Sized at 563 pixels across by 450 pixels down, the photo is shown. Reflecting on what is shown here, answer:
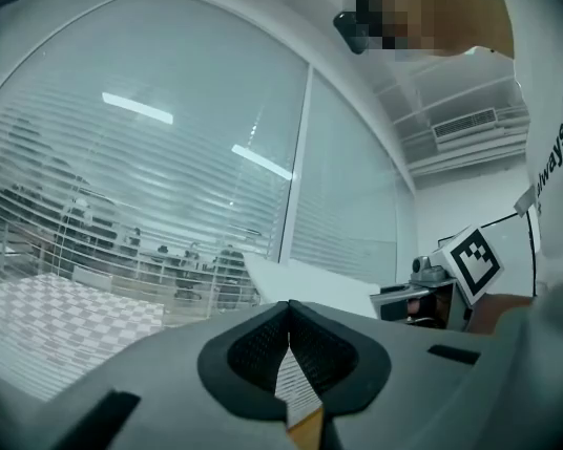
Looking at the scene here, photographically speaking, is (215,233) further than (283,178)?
No

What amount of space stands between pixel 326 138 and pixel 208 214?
0.636 meters

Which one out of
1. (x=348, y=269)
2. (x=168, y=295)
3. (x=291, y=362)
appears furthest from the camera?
(x=348, y=269)

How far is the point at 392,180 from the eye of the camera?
1.203m

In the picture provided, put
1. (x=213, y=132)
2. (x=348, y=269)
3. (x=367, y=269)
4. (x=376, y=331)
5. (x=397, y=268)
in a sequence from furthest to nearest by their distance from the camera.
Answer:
(x=397, y=268) > (x=367, y=269) > (x=348, y=269) > (x=213, y=132) > (x=376, y=331)

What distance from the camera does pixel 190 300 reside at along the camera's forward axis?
309mm

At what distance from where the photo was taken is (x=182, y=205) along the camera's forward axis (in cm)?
32.1

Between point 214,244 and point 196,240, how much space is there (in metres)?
0.043

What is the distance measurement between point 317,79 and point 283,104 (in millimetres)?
512

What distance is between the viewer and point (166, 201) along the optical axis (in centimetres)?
30.0

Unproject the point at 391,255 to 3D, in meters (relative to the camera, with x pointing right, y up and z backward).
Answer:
(0.778, -0.219, -0.973)

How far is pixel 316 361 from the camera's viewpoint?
2.88 inches

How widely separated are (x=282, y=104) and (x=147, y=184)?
55.6cm

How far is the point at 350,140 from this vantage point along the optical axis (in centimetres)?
82.5

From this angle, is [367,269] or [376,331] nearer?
[376,331]

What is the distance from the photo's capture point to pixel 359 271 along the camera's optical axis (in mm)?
708

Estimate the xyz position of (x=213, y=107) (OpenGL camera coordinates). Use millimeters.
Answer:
(-199, 345, -375)

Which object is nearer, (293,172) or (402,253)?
(293,172)

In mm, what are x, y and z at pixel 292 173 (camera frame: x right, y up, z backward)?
(37, 172, -508)

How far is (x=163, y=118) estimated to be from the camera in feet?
0.959

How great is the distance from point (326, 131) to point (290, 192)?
45.2 centimetres

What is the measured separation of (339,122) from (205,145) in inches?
31.38

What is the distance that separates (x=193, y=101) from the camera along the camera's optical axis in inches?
13.34
